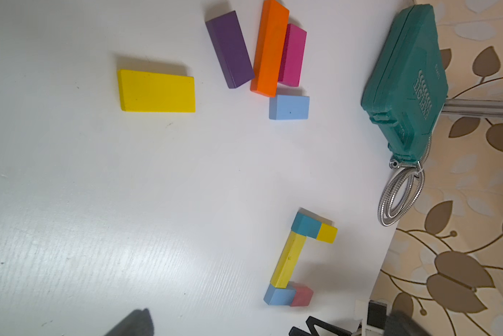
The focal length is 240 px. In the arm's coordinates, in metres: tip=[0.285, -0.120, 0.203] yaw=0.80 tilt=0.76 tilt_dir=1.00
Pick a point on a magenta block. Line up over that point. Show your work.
Magenta block: at (292, 55)
Spot straight below the gripper: (131, 192)
Offset right in the image ≈ 0.188 m
Offset up in the image ≈ 0.123 m
Image right, in the arm's axes = (cos(yaw), sin(yaw)) = (cos(0.80), sin(0.80)) = (0.697, 0.717)
Image up, in the arm's axes = (-sin(yaw), cos(yaw)) = (-0.717, 0.697)
Move = offset right × image right + offset up × image up = 0.188 × (0.697, 0.717) + 0.123 × (-0.717, 0.697) = (0.043, 0.221) m
New position = tip + move = (0.285, -0.120) + (0.043, 0.221) = (0.328, 0.101) m
Distance to move = √(0.043² + 0.221²) = 0.225 m
Lined up already (within 0.02 m)? 0.225 ≥ 0.02, so no
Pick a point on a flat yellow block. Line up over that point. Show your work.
Flat yellow block: at (156, 91)
Spot straight below the gripper: (131, 192)
Offset right in the image ≈ 0.029 m
Offset up in the image ≈ 0.084 m
Image right, in the arm's axes = (cos(yaw), sin(yaw)) = (cos(0.80), sin(0.80)) = (0.697, 0.717)
Image up, in the arm's axes = (-sin(yaw), cos(yaw)) = (-0.717, 0.697)
Move = offset right × image right + offset up × image up = 0.029 × (0.697, 0.717) + 0.084 × (-0.717, 0.697) = (-0.040, 0.079) m
New position = tip + move = (0.285, -0.120) + (-0.040, 0.079) = (0.245, -0.041) m
Distance to move = √((-0.040)² + 0.079²) = 0.089 m
Lined up already (within 0.02 m)? 0.089 ≥ 0.02, so no
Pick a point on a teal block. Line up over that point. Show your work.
Teal block: at (305, 224)
Spot straight below the gripper: (131, 192)
Offset right in the image ≈ 0.235 m
Offset up in the image ≈ -0.105 m
Image right, in the arm's axes = (cos(yaw), sin(yaw)) = (cos(0.80), sin(0.80)) = (0.697, 0.717)
Image up, in the arm's axes = (-sin(yaw), cos(yaw)) = (-0.717, 0.697)
Move = offset right × image right + offset up × image up = 0.235 × (0.697, 0.717) + (-0.105) × (-0.717, 0.697) = (0.239, 0.095) m
New position = tip + move = (0.285, -0.120) + (0.239, 0.095) = (0.524, -0.025) m
Distance to move = √(0.239² + 0.095²) = 0.257 m
Lined up already (within 0.02 m)? 0.257 ≥ 0.02, so no
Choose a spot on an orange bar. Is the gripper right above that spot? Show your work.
Orange bar: at (270, 45)
Spot straight below the gripper: (131, 192)
Offset right in the image ≈ 0.155 m
Offset up in the image ≈ 0.129 m
Image right, in the arm's axes = (cos(yaw), sin(yaw)) = (cos(0.80), sin(0.80)) = (0.697, 0.717)
Image up, in the arm's axes = (-sin(yaw), cos(yaw)) = (-0.717, 0.697)
Move = offset right × image right + offset up × image up = 0.155 × (0.697, 0.717) + 0.129 × (-0.717, 0.697) = (0.016, 0.201) m
New position = tip + move = (0.285, -0.120) + (0.016, 0.201) = (0.301, 0.081) m
Distance to move = √(0.016² + 0.201²) = 0.202 m
Lined up (within 0.02 m)? 0.202 ≥ 0.02, so no
